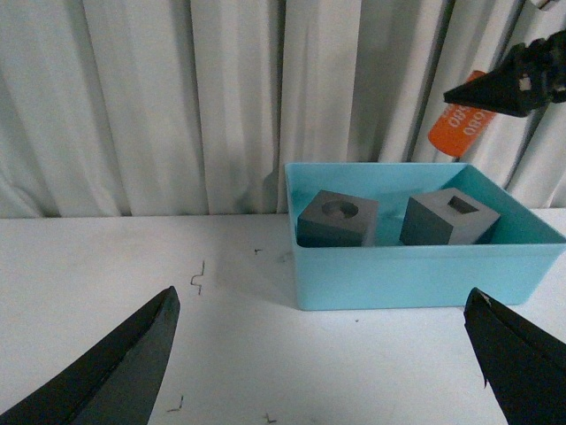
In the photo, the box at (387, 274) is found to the right of the gripper.
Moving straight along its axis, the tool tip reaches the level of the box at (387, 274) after 0.238 m.
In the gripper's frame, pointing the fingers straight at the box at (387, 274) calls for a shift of 0.111 m right and 0.188 m down.
